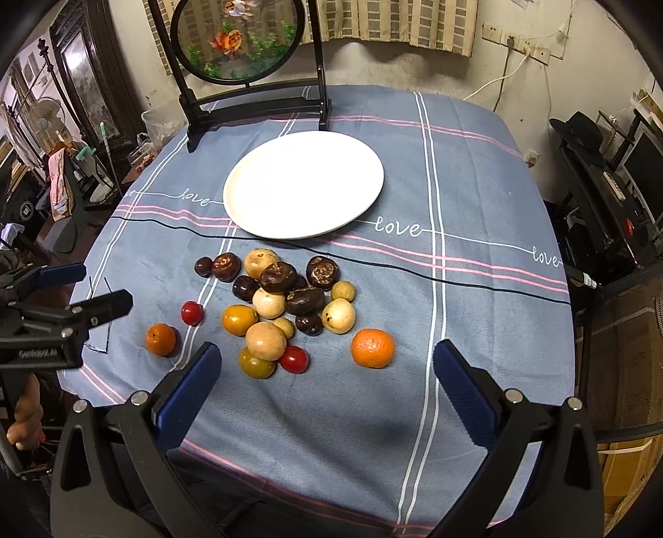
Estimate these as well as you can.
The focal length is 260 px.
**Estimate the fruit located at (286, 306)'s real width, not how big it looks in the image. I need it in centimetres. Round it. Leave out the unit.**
3

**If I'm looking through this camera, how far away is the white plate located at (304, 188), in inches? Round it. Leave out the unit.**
16

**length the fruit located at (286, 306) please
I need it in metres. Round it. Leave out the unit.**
0.04

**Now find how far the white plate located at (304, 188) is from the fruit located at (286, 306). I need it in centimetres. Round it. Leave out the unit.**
21

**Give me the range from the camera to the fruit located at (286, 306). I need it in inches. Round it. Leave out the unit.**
11

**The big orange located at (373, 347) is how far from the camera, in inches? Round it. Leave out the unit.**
9

